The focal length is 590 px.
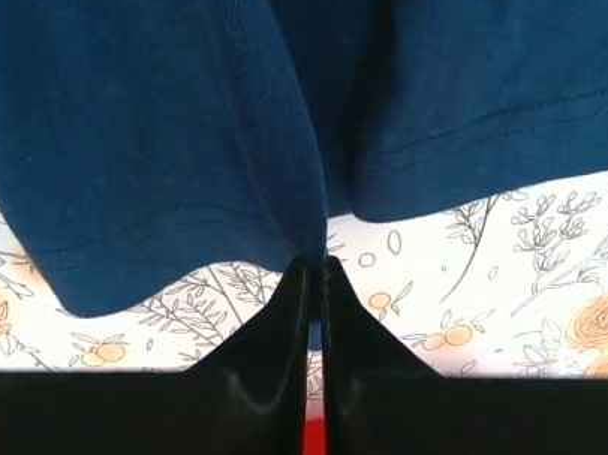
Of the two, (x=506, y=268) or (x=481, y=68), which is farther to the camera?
(x=506, y=268)

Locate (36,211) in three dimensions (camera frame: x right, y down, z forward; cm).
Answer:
(-7.2, -0.4, 15.9)

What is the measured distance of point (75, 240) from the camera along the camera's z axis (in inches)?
6.55

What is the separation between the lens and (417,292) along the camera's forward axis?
0.212 meters

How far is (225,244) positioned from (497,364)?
140mm

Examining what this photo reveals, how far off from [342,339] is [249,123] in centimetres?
5.5

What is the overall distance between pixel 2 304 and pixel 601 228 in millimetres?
201

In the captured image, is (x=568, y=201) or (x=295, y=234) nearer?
(x=295, y=234)

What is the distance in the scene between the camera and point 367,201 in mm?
163

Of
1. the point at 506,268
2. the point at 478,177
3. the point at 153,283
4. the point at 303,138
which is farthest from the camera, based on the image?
the point at 506,268

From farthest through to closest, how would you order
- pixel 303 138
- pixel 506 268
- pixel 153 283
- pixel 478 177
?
pixel 506 268, pixel 153 283, pixel 478 177, pixel 303 138

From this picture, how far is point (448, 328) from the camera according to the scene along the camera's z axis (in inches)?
9.04

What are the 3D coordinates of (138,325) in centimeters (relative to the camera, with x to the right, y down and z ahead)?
(-5.7, 3.3, 20.6)

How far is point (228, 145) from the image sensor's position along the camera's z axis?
0.489 ft

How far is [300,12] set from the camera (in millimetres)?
132

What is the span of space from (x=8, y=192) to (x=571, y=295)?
197mm

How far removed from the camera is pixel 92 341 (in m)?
0.209

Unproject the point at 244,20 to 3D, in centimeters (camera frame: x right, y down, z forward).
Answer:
(-1.1, -4.0, 11.1)

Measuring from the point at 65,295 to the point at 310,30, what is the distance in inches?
4.24

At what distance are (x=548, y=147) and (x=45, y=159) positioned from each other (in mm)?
134

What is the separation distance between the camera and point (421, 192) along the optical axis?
161mm

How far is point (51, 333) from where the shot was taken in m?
0.203

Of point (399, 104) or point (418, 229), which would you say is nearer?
point (399, 104)
